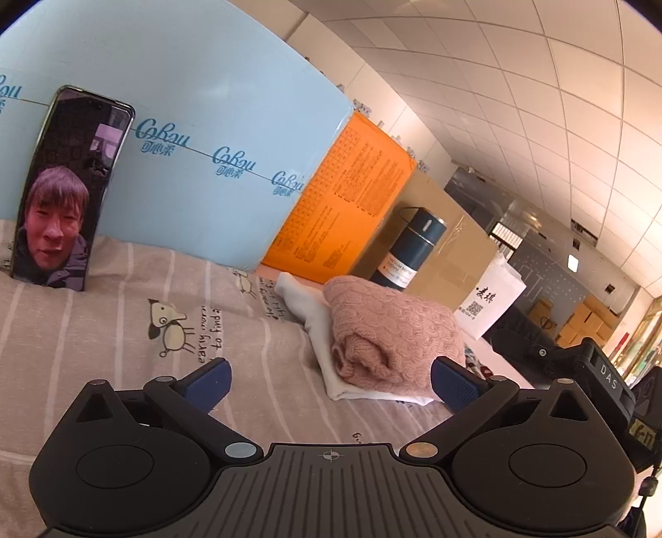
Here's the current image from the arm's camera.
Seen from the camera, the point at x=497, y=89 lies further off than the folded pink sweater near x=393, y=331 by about 206 cm.
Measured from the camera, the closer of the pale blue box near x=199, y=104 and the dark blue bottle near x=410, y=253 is the pale blue box.
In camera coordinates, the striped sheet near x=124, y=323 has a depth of 19 cm.
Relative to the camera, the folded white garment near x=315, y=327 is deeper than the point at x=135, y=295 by 11 cm.
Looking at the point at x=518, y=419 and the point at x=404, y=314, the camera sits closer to the point at x=518, y=419.
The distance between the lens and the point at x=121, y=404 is 7 cm.
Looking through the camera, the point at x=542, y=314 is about 472 cm away.
